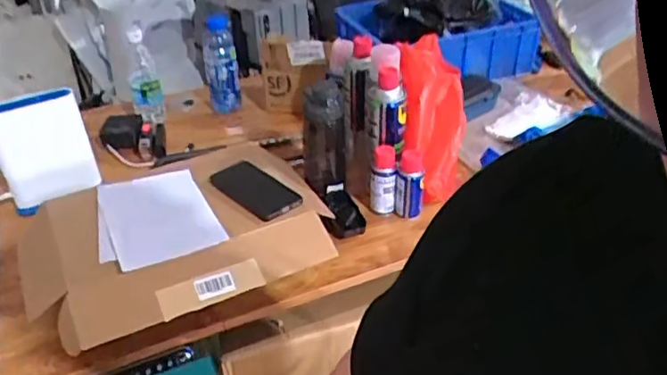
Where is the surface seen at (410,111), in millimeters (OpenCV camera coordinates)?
(130, -129, 1007)

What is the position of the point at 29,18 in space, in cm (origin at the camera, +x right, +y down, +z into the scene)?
(-95.7, -53.3, 188.3)

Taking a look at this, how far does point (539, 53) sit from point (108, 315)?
1.19 metres

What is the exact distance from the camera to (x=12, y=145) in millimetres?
946

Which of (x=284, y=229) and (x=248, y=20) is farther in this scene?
(x=248, y=20)

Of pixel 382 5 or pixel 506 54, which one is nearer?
pixel 506 54

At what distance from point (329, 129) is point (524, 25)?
65.6cm

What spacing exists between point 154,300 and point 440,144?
0.53 m

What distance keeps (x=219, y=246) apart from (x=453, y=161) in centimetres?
44.9

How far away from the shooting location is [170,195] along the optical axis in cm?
96.0

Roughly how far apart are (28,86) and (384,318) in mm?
1992

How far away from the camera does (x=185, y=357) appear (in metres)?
0.87

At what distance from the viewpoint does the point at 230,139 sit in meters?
1.22

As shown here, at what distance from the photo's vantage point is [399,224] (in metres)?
1.01

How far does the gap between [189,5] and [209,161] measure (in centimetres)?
114.9

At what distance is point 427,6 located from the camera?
142.1cm

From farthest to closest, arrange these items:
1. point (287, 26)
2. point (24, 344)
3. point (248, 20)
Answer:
point (287, 26)
point (248, 20)
point (24, 344)

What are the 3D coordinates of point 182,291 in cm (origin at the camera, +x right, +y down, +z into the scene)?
(-20.2, 13.9, 79.9)

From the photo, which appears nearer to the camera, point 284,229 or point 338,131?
point 284,229

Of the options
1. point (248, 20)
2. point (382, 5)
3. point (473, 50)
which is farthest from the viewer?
point (248, 20)

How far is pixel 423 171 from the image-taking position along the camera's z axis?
0.99 m

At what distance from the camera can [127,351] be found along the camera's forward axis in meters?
0.81

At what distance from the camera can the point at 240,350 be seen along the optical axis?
93.5 centimetres
